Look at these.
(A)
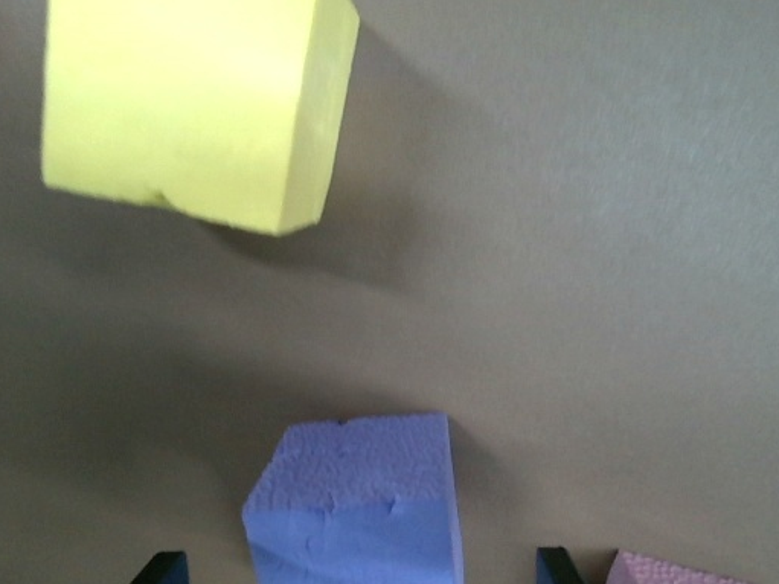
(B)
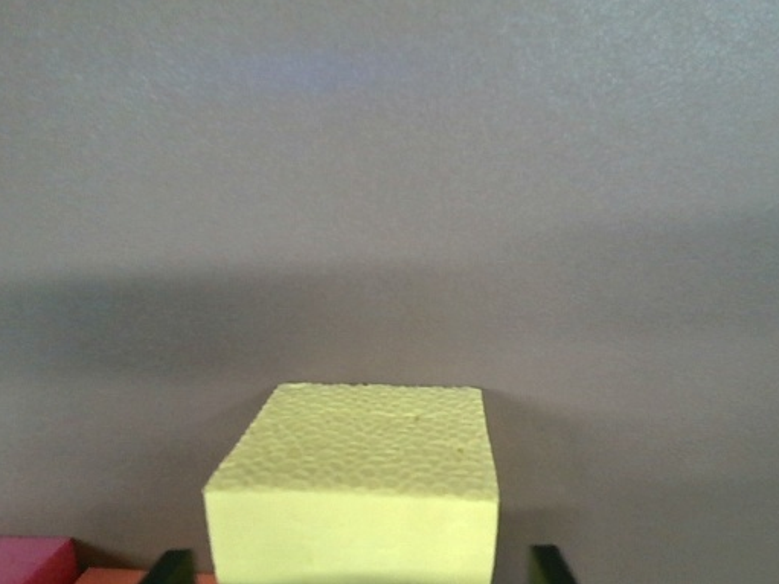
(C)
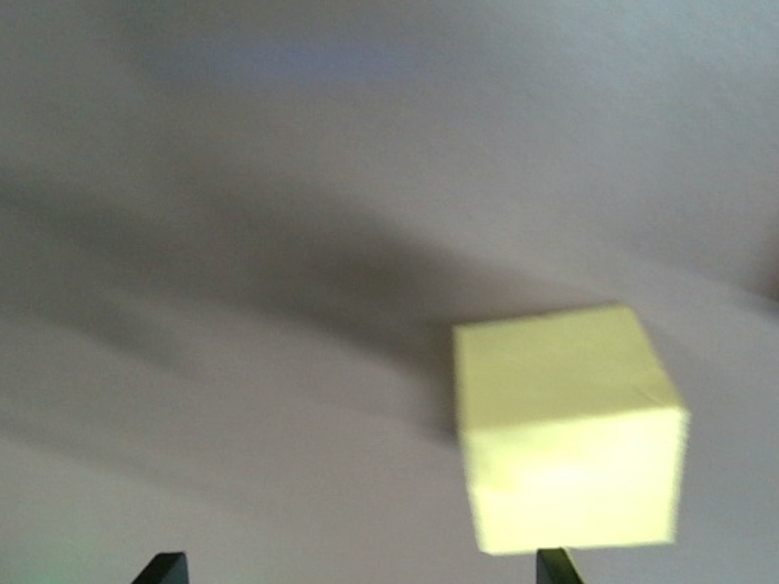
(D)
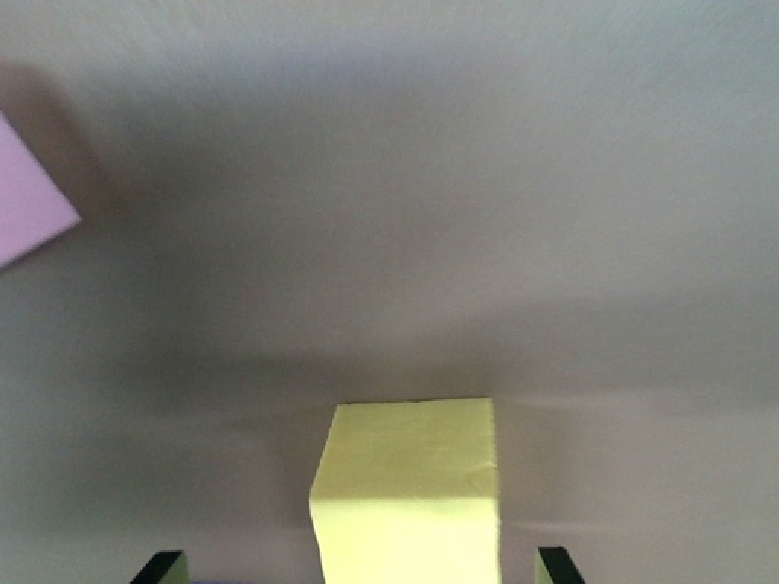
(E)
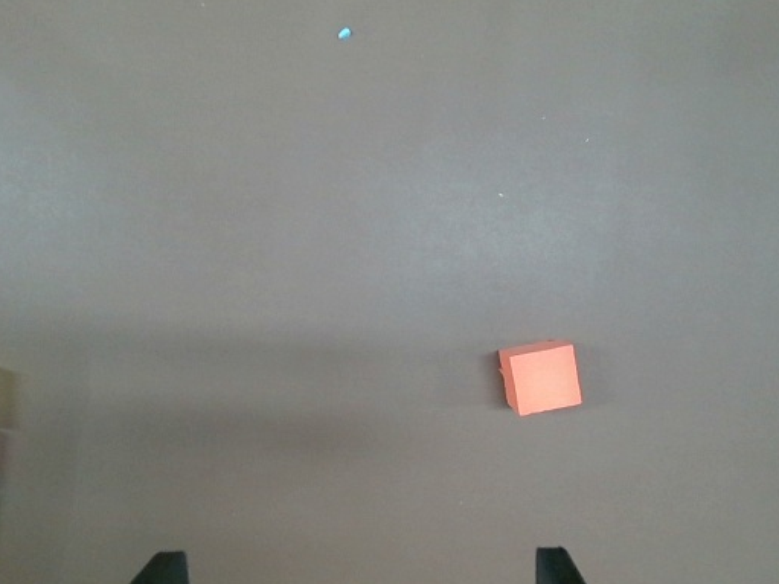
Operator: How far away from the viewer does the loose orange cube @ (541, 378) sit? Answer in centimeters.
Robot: About 56.0cm
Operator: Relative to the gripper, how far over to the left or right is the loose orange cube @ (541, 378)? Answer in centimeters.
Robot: 14.6cm right
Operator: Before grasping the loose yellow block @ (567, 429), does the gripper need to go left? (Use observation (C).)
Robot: No
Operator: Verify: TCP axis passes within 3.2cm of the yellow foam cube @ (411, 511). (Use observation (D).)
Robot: Yes
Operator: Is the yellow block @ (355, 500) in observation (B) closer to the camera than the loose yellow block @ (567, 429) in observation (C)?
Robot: Yes
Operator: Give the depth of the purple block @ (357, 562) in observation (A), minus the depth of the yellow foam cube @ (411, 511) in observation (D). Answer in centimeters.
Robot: -3.4cm
